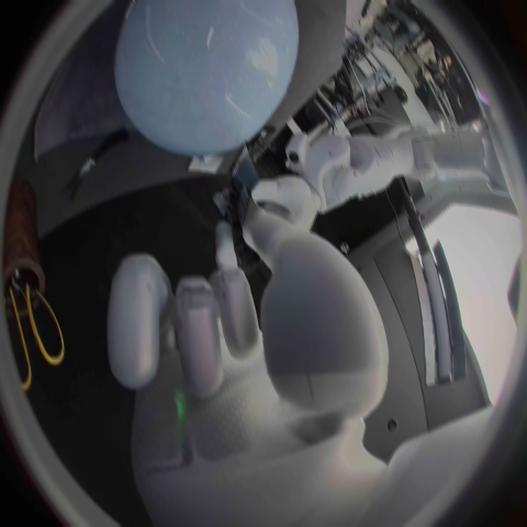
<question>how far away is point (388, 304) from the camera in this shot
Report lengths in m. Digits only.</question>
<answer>1.31</answer>
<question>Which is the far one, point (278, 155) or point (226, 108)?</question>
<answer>point (278, 155)</answer>
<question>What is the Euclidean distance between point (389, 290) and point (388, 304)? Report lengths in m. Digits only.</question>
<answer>0.18</answer>
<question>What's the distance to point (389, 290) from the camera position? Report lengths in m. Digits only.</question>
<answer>1.40</answer>
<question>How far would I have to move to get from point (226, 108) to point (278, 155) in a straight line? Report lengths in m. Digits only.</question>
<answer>2.95</answer>
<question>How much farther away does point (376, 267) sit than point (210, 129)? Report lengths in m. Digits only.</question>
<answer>1.73</answer>
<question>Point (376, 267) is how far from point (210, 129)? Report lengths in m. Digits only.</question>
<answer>2.49</answer>
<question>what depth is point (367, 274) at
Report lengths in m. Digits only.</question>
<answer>1.91</answer>
